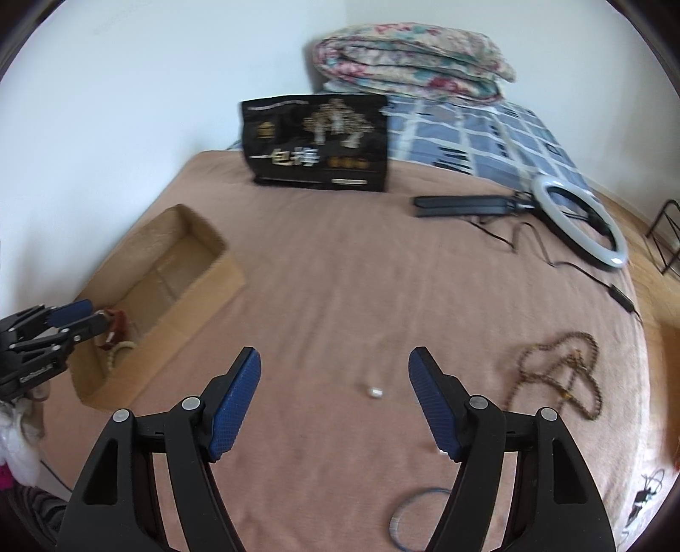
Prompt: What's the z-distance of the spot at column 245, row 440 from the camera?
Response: approx. 0.20 m

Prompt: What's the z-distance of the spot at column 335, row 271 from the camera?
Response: approx. 0.30 m

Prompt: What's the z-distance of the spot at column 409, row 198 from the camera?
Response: approx. 0.37 m

